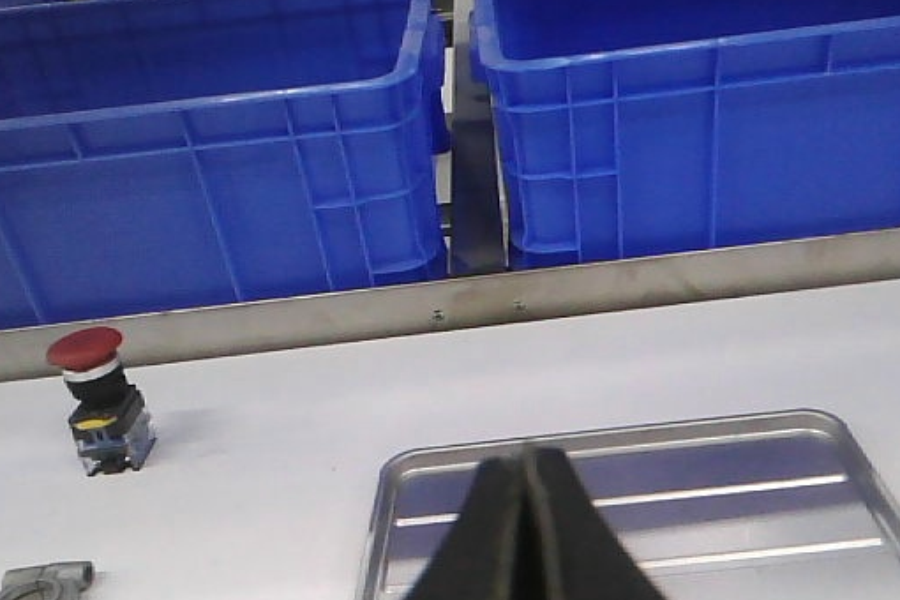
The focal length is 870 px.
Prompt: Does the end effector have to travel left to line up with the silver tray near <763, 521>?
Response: no

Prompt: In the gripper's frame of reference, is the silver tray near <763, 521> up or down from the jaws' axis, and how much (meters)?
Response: 0.169 m down

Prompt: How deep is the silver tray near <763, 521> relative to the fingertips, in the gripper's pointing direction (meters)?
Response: 0.235 m

